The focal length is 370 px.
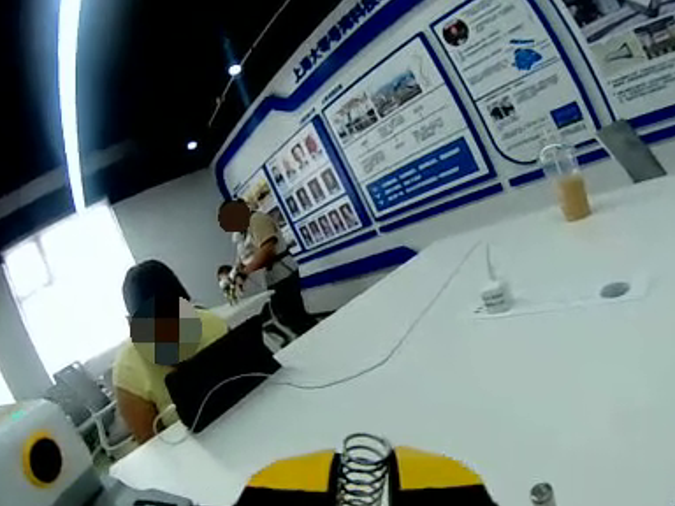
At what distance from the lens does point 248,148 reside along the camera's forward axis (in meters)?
4.04

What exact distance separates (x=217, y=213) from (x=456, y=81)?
12.518 ft

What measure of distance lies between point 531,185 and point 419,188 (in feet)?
2.85

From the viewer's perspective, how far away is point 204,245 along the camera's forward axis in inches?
189.00

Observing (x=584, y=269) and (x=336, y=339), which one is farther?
(x=336, y=339)

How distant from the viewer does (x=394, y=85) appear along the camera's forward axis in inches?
94.30

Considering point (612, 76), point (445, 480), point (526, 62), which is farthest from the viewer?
point (526, 62)

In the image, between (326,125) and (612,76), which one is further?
(326,125)

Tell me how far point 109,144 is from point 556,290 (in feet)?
14.63

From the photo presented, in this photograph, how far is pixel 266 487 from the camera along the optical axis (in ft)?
0.24

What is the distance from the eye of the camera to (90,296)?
381.1cm

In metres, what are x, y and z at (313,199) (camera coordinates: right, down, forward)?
(-0.235, -0.525, 3.597)

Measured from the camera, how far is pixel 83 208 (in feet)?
11.76

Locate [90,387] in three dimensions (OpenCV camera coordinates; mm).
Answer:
(-1861, 950, 2168)

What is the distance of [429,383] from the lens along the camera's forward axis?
394 mm

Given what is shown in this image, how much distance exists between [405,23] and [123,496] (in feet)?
8.63

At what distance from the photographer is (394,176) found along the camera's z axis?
2.78 meters
